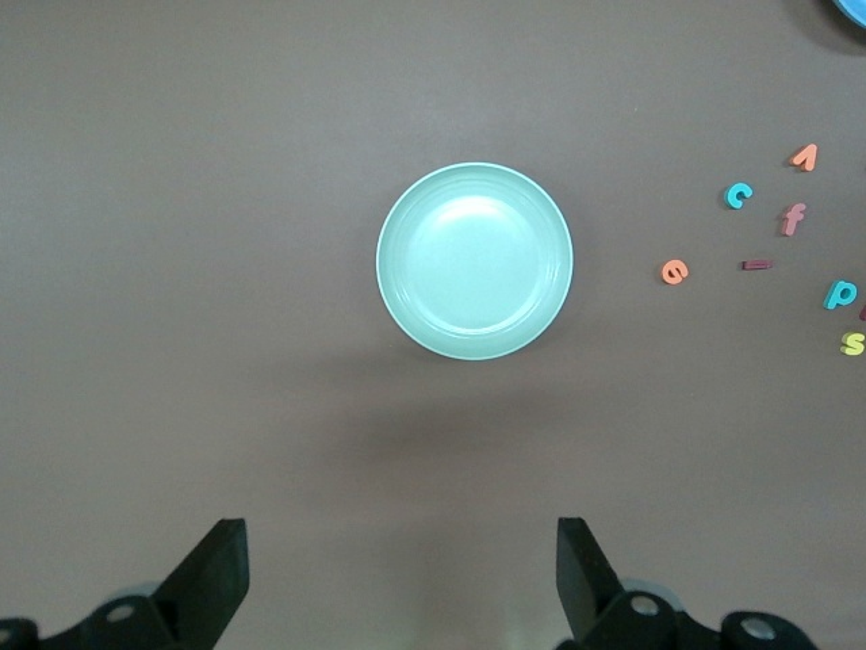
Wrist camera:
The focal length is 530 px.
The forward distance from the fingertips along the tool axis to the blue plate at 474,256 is 15 inches.
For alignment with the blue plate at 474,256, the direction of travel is right.
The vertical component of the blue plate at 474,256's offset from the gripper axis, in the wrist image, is 4 inches up.
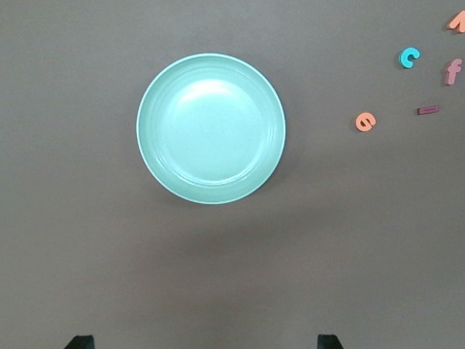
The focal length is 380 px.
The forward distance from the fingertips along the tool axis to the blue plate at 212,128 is 14 inches.
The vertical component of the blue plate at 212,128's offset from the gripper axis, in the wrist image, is 5 inches up.
